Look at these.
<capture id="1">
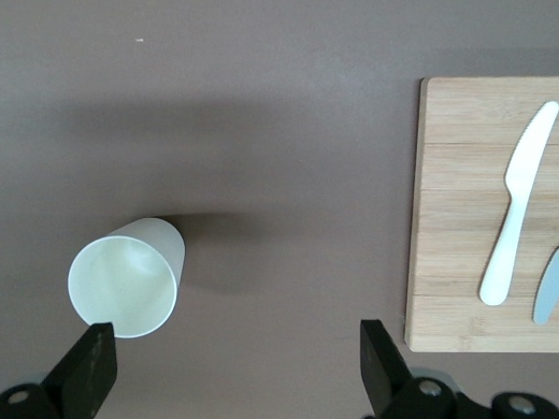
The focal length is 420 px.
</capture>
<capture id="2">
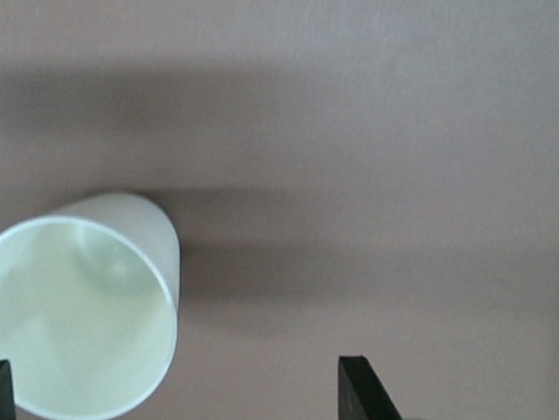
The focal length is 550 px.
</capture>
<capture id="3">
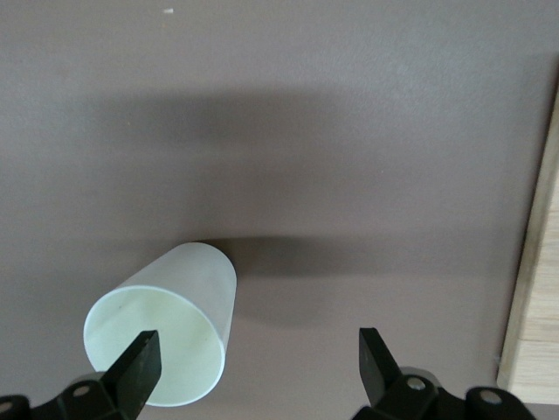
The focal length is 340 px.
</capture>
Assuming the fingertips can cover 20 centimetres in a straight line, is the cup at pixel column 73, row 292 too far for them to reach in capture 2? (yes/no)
No.

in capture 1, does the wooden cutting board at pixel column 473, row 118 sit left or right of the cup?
right

